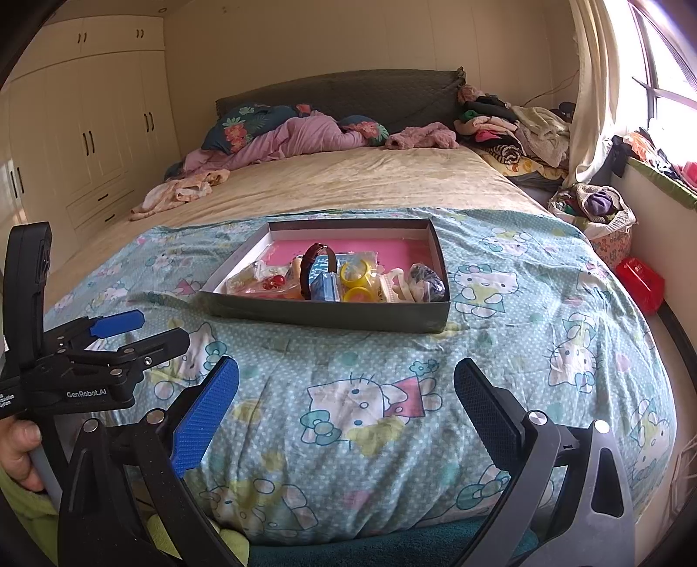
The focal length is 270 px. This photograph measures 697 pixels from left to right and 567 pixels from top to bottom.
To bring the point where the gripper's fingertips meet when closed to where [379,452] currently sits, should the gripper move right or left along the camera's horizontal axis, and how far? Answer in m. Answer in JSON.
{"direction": "right", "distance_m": 0.026}

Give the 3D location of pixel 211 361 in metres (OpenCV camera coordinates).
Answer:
(-0.154, 0.085, 0.269)

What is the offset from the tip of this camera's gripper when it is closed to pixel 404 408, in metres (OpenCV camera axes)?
(0.051, 0.070, 0.085)

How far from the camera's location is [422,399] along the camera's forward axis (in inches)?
8.55

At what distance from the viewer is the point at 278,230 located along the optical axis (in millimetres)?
491

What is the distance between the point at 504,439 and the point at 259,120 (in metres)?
1.77

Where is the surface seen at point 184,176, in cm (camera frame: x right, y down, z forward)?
(-93.0, -63.3, 125.0)

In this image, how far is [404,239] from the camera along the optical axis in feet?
1.48

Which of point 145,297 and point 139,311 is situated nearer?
point 139,311

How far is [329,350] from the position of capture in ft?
0.91

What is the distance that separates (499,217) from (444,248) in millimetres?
197

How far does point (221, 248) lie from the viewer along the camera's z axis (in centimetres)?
48.0

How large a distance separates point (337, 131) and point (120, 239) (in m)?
1.32

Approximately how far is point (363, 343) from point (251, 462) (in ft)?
0.55

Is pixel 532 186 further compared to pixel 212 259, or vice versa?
pixel 532 186

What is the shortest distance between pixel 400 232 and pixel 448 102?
74.15 inches

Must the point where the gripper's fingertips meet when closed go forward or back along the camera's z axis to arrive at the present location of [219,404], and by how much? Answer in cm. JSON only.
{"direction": "back", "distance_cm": 3.7}

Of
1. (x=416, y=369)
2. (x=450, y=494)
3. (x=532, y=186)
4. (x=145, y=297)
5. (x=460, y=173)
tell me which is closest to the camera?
(x=450, y=494)

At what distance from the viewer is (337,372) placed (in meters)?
0.26

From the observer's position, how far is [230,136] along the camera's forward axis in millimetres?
1272

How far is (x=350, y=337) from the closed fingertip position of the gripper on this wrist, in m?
0.16

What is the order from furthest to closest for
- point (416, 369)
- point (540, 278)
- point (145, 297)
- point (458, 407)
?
point (145, 297) > point (540, 278) > point (416, 369) > point (458, 407)

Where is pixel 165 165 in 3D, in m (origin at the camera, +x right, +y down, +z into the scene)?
(-1.957, -1.305, 2.197)

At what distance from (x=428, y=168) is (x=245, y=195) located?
680mm

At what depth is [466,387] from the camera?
0.10 meters

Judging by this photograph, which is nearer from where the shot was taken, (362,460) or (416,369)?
(362,460)

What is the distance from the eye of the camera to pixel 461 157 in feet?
3.58
